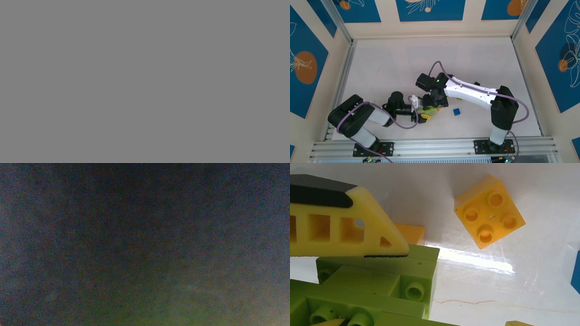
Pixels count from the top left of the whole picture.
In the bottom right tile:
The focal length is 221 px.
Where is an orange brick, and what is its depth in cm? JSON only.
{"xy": [490, 211], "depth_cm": 13.1}
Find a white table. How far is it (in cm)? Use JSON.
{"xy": [526, 301], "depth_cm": 19.6}
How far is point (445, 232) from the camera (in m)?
0.18
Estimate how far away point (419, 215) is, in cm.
17.7
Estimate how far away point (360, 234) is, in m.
0.10
